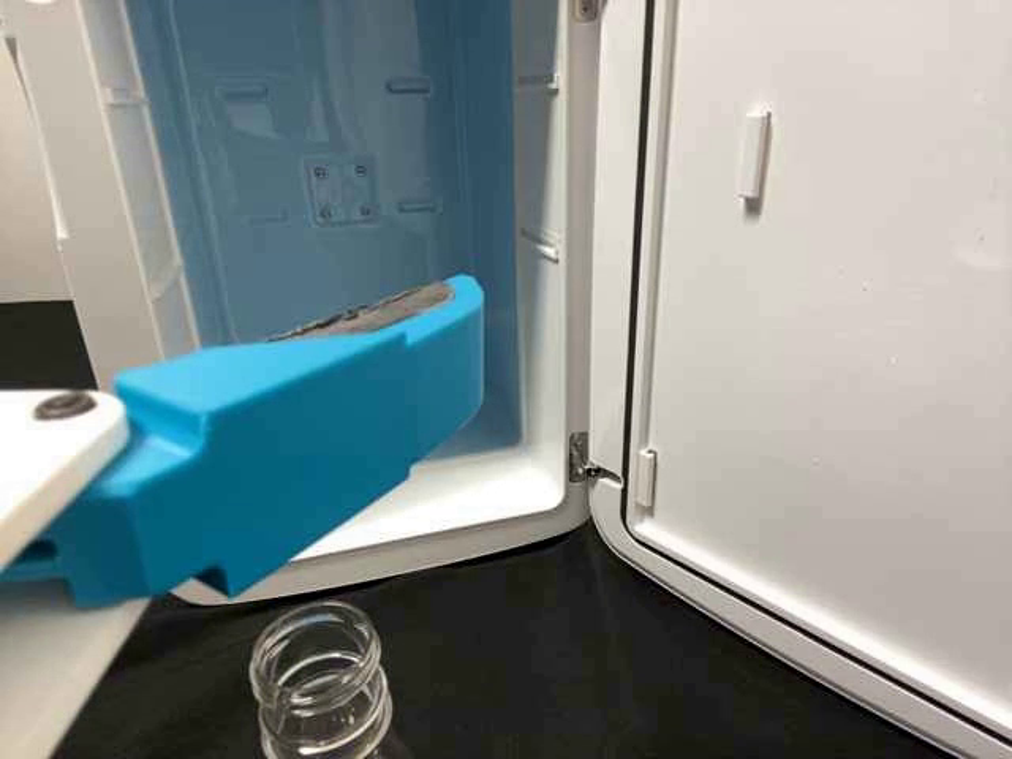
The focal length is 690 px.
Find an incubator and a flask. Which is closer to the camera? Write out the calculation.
Incubator: at (348, 190), depth ≈ 50.6 cm
Flask: at (320, 682), depth ≈ 19.5 cm
Comparison: 19.5 < 50.6
Closer: flask
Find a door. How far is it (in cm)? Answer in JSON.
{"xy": [823, 317], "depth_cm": 28.7}
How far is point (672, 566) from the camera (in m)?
0.38
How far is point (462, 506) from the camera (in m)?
0.44
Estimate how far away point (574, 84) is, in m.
0.35
